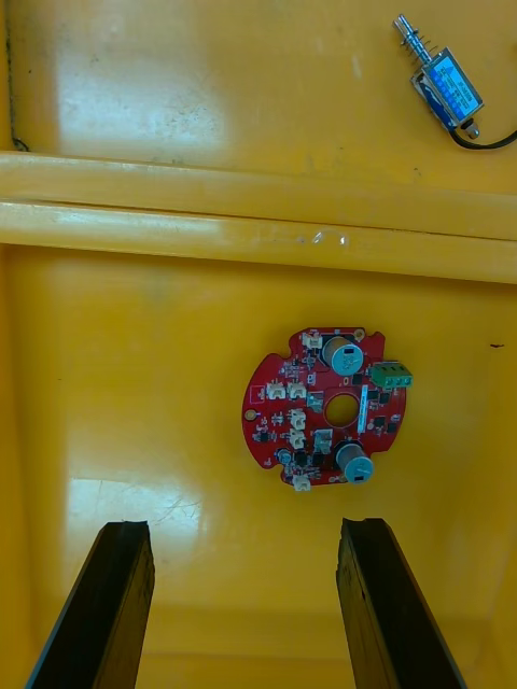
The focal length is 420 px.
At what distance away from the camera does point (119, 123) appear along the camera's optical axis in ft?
0.635

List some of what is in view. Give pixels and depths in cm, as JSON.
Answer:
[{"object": "circuit board", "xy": [326, 408], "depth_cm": 22.7}]

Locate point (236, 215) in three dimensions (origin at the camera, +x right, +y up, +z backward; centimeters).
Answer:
(-0.4, 4.1, -14.4)

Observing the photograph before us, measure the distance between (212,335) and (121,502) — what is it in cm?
11.3

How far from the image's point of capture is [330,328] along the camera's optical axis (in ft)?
0.706

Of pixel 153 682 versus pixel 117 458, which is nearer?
pixel 117 458

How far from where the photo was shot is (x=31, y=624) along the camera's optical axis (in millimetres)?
256

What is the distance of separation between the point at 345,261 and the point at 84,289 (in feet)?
0.434

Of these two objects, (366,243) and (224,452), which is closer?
(366,243)

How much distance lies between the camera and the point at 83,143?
0.641ft

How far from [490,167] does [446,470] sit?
0.167 m

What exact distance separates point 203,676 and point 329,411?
193 millimetres

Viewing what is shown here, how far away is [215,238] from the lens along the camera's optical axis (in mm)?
145

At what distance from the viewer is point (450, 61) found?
0.588 ft

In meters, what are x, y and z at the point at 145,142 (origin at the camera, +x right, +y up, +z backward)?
(-0.048, 0.089, -0.196)

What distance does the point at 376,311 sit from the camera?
8.66 inches

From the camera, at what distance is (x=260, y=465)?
227mm

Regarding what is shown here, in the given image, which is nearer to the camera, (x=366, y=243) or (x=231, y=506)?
(x=366, y=243)
